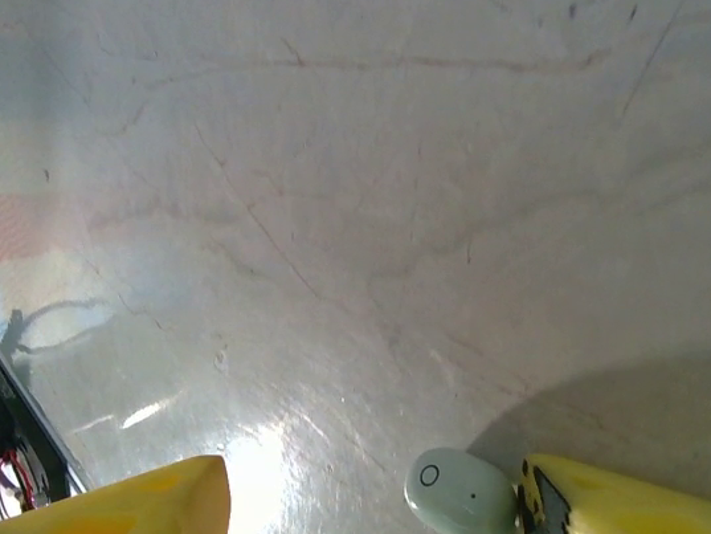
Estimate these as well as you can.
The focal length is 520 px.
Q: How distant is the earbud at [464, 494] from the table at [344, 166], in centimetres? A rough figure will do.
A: The table at [344, 166] and the earbud at [464, 494] are 7 centimetres apart.
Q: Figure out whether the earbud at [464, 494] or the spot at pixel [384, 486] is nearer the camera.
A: Measured from the camera, the closer of the spot at pixel [384, 486] and the earbud at [464, 494] is the earbud at [464, 494].
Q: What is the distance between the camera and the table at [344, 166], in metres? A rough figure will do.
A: The z-distance from the camera to the table at [344, 166] is 0.11 metres.
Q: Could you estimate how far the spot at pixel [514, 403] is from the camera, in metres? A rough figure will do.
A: The range from the camera to the spot at pixel [514, 403] is 0.09 metres.
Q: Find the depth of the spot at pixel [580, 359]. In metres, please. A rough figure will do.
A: The range from the camera to the spot at pixel [580, 359] is 0.08 metres.
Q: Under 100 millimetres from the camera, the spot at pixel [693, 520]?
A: Yes
